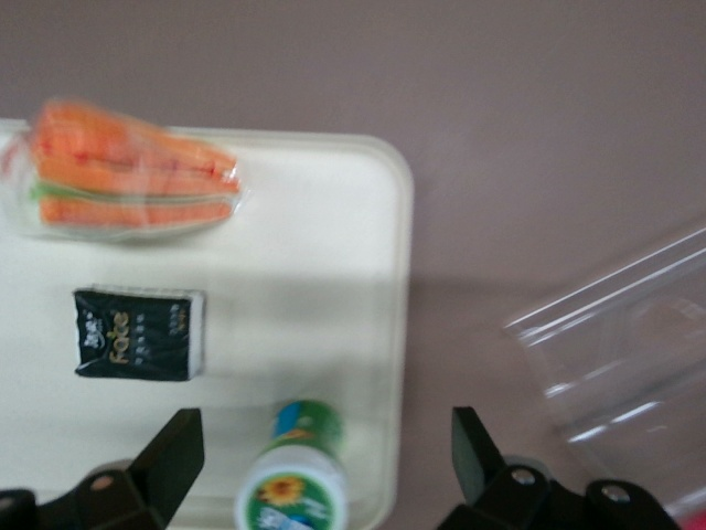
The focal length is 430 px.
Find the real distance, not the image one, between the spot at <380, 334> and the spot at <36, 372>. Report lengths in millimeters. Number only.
236
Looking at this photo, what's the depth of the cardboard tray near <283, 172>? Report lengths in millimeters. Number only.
not in this picture
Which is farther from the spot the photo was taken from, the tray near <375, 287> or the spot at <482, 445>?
tray near <375, 287>
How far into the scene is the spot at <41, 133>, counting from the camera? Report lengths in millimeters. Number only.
178
